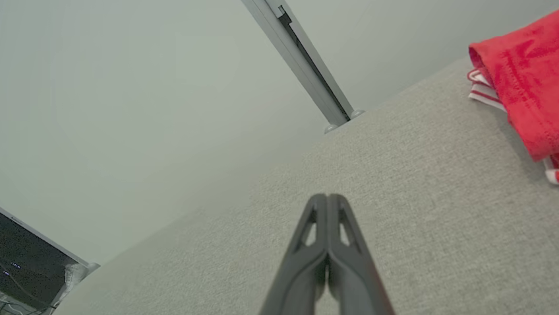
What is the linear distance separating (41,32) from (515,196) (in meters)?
0.882

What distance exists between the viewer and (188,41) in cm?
69.6

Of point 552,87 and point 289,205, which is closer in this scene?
point 552,87

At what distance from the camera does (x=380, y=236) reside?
22.5cm

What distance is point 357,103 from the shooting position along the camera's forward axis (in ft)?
2.321

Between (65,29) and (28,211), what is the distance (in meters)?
0.638

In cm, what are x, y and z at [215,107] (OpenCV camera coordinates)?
(-13.9, -11.2, 76.7)

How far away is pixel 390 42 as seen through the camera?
2.050ft

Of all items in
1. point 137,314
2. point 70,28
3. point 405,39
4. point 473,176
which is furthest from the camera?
point 70,28

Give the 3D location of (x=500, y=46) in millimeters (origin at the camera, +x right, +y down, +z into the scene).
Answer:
(154, -79, 210)

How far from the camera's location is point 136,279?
0.465 m

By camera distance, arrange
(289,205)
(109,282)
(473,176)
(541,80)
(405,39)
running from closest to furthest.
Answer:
(541,80) → (473,176) → (289,205) → (109,282) → (405,39)

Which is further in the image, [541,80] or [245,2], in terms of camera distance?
[245,2]

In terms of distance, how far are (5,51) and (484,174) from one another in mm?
949

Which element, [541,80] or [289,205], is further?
[289,205]

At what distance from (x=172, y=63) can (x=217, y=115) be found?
0.449 feet

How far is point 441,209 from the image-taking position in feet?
0.682

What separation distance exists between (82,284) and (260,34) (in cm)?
60.1

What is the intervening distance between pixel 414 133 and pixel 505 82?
109 mm

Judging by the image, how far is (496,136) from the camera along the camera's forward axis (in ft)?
0.743

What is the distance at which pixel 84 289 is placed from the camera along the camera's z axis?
0.609 meters

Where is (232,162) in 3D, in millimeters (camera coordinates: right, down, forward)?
(-117, 13, 847)

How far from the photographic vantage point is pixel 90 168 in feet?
3.055
